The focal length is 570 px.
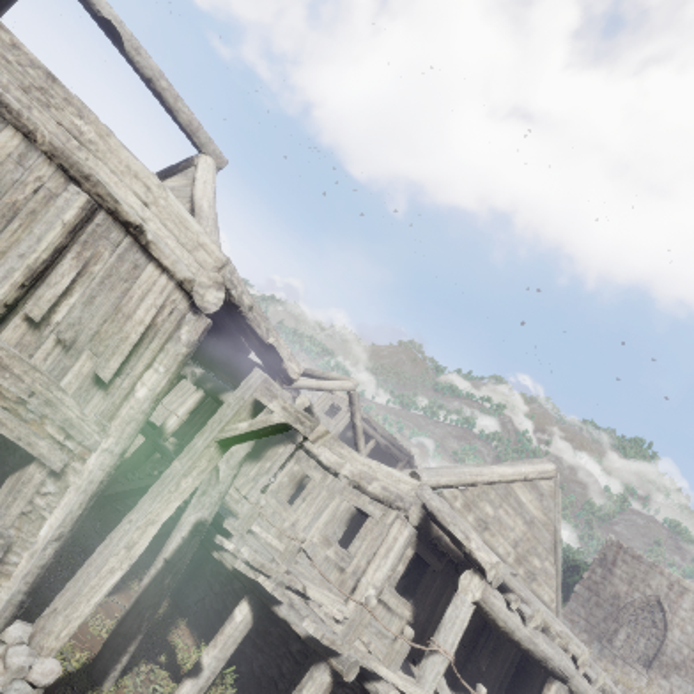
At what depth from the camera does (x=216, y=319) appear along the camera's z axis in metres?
10.0

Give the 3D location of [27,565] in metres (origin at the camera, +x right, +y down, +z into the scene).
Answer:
(-4.21, 2.84, 7.38)

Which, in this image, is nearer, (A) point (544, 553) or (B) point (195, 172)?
(B) point (195, 172)

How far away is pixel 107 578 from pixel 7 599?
8.08ft

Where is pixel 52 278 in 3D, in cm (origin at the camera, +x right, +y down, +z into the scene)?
(-370, -87, 681)

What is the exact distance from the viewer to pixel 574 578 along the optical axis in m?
36.6

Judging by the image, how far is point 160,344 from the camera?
7.96 meters

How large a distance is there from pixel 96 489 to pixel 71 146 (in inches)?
180

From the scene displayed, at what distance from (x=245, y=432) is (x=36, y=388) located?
302 cm

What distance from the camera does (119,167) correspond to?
23.3 feet

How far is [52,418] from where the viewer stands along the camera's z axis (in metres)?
7.20

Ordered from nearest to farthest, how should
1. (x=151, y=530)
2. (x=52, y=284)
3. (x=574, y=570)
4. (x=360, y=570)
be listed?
(x=151, y=530) → (x=52, y=284) → (x=360, y=570) → (x=574, y=570)

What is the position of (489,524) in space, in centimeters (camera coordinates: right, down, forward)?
(357, 447, 1513)

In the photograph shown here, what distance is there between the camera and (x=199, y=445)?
630cm

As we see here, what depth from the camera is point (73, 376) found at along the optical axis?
7293 millimetres

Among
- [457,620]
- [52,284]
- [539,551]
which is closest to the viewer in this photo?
[52,284]

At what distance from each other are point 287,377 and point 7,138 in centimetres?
540

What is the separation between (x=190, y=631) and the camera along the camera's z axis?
45.0 feet

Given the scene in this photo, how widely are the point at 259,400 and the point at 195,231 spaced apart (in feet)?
10.2

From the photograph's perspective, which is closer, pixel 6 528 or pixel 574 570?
pixel 6 528

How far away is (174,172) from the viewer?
499 inches

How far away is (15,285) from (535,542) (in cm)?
1478

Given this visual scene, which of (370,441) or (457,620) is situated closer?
(457,620)
